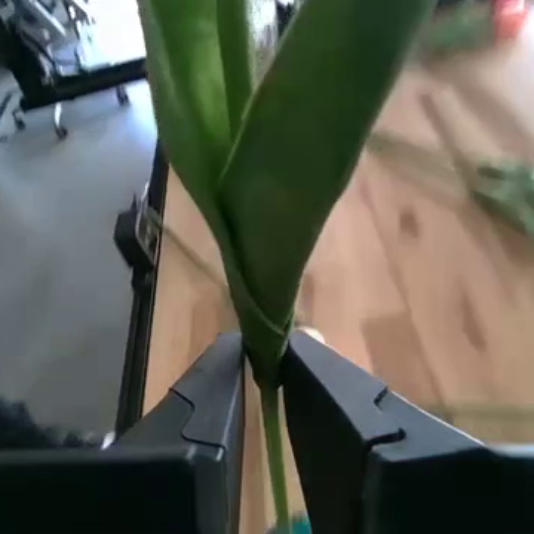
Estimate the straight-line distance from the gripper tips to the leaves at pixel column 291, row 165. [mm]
It measures 47 mm.
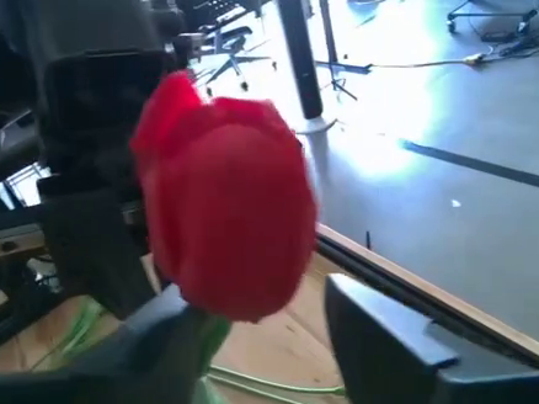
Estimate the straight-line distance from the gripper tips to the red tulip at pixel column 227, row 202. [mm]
It measures 53 mm.
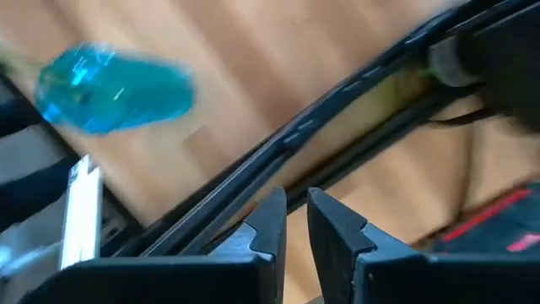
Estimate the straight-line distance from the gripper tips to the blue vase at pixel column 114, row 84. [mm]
It measures 137 mm.
